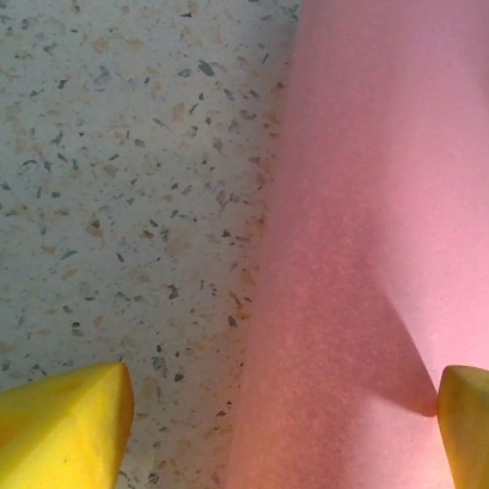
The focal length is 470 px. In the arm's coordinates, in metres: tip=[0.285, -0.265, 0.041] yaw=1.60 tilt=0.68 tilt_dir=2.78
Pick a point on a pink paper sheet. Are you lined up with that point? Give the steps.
Pink paper sheet: at (429, 222)
Going straight down, the gripper lands at: (266, 377)
Offset right in the image: about 0.039 m
Offset up in the image: about 0.036 m
Image right, in the arm's axes = (cos(yaw), sin(yaw)) = (cos(1.60), sin(1.60)) = (-0.029, 1.000)
Image up, in the arm's axes = (-sin(yaw), cos(yaw)) = (-1.000, -0.029)
Move = offset right * image right + offset up * image up = 0.039 * (-0.029, 1.000) + 0.036 * (-1.000, -0.029) = (-0.037, 0.038) m
Target = tip + move = (0.285, -0.265) + (-0.037, 0.038) = (0.248, -0.227) m
Distance to move = sqrt((-0.037)^2 + 0.038^2) = 0.053 m
Lined up (within 0.02 m)? 0.053 >= 0.02, so no
